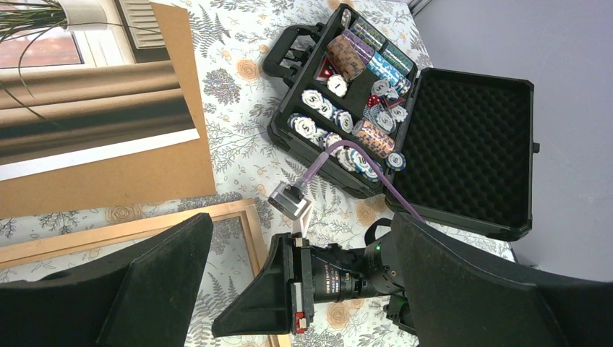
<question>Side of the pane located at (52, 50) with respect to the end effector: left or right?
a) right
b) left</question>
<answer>b</answer>
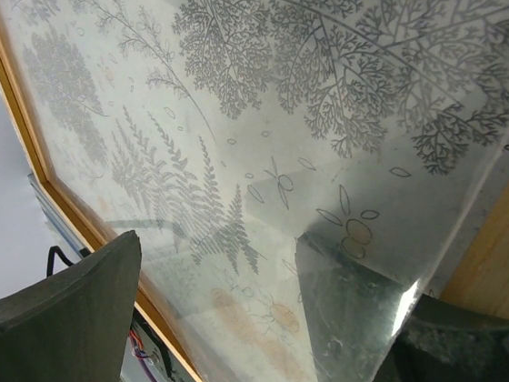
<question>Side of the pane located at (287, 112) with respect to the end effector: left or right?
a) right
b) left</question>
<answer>a</answer>
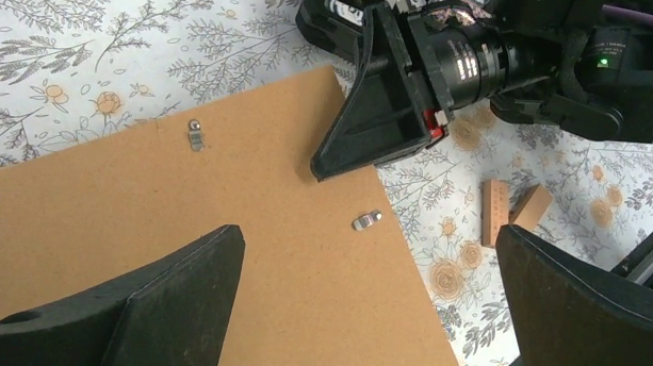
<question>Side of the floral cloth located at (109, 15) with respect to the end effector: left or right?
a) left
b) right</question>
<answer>a</answer>
